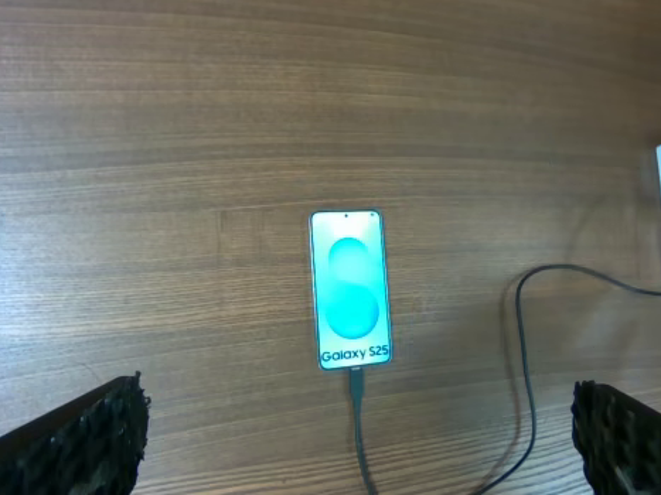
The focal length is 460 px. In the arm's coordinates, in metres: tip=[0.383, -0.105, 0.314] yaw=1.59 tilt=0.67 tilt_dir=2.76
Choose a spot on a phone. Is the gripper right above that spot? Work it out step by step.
Phone: at (347, 231)
Going straight down, the gripper lands at: (258, 331)
Gap right in the picture ≈ 0.078 m
Gap up in the picture ≈ 0.094 m
Picture right, in the arm's axes = (cos(yaw), sin(yaw)) = (cos(1.59), sin(1.59)) = (-0.019, 1.000)
Picture up, in the arm's axes = (-sin(yaw), cos(yaw)) = (-1.000, -0.019)
Move = gap right * picture right + gap up * picture up = 0.078 * (-0.019, 1.000) + 0.094 * (-1.000, -0.019) = (-0.095, 0.076) m
Target = tip + move = (0.383, -0.105) + (-0.095, 0.076) = (0.288, -0.029) m
Distance to move = sqrt((-0.095)^2 + 0.076^2) = 0.122 m
Lined up (within 0.02 m)? 0.122 >= 0.02, so no
